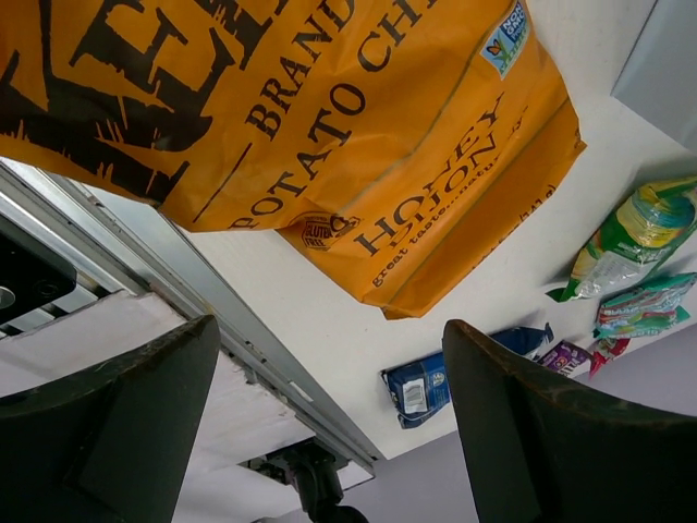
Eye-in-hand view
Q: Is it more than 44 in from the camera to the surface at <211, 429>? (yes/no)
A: No.
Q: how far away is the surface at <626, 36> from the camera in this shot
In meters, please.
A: 0.226 m.
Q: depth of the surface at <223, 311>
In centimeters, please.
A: 31.2 cm.
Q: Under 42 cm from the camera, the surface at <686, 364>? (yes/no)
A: No.
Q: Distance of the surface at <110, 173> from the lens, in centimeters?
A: 12.9 cm.
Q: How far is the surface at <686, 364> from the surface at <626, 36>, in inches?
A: 34.1 in.
